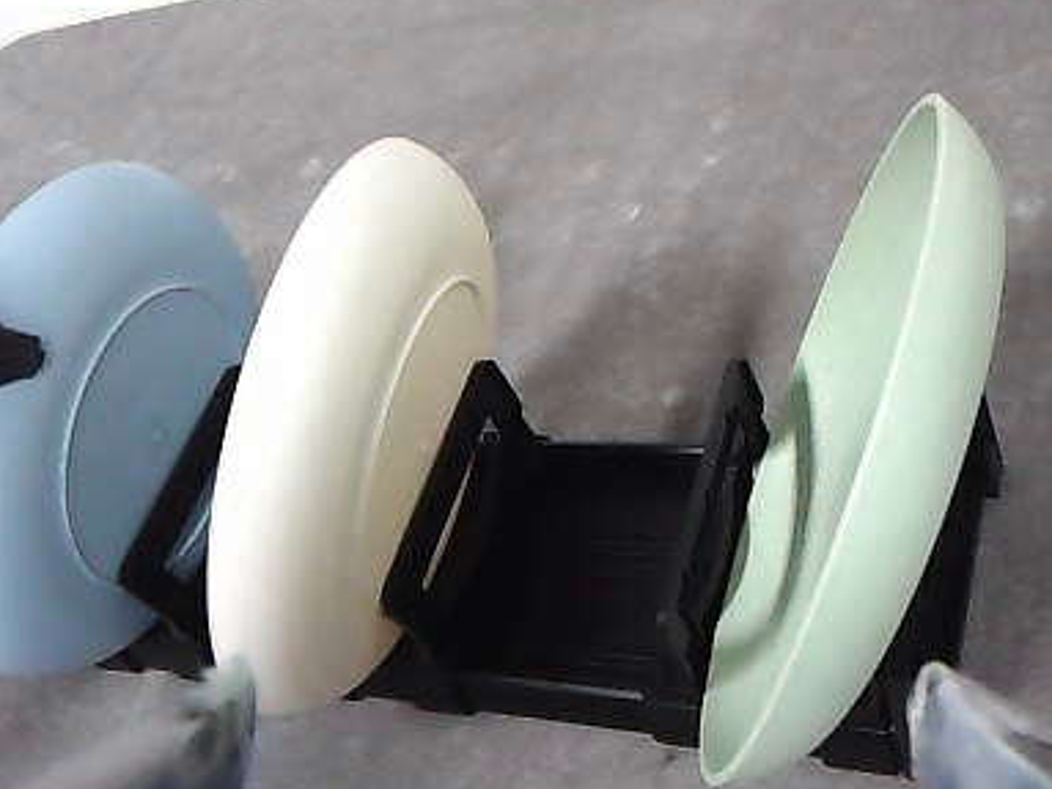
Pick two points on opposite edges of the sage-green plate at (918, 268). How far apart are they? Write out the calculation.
Real size ≈ 16.0 cm
Edges: (770, 768), (961, 120)
Size in pixels = √((961 − 770)² + (768 − 120)²) = 676 px
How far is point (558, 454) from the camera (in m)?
0.50
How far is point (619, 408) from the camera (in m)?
0.53
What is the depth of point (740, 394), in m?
0.41
